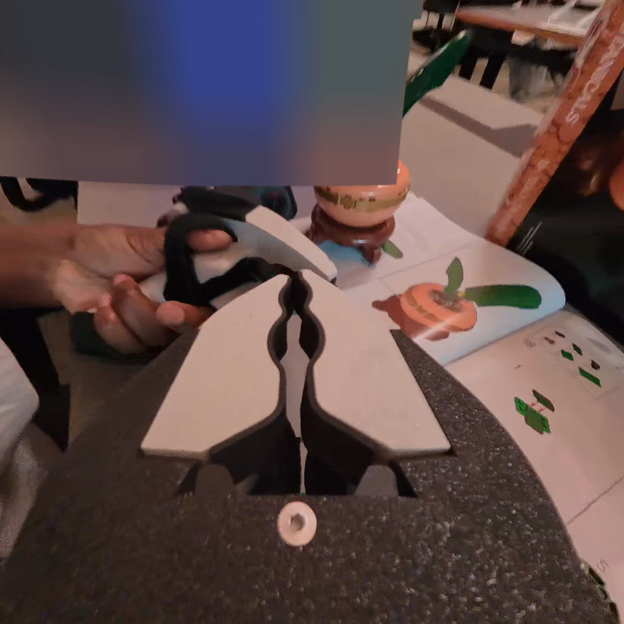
Question: How far off is the dark set box near (579,230) from whoever took this picture? A rough figure will do. Answer in a sentence.
Answer: It's 256 mm away.

Question: Please compare the surface at (325,362) and the open booklet near (496,292) and say which is nearer to the camera. Answer in a sentence.
Answer: The surface at (325,362) is closer to the camera.

Question: Of the surface at (82,347) and the peach pot near (362,201), which is a longer way from the camera? Tell me briefly.
Answer: the peach pot near (362,201)

